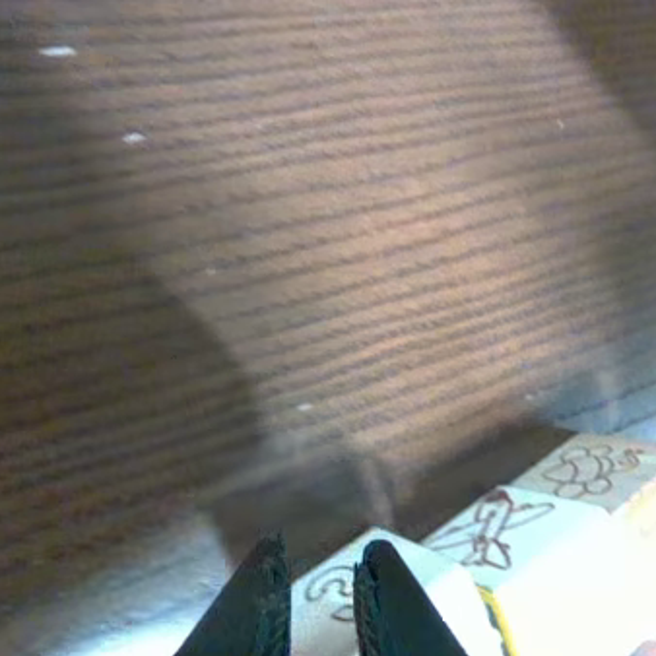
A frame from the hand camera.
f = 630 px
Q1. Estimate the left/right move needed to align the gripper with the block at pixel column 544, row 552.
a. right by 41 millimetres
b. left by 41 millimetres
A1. a. right by 41 millimetres

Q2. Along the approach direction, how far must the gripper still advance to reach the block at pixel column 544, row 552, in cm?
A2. 1.6 centimetres

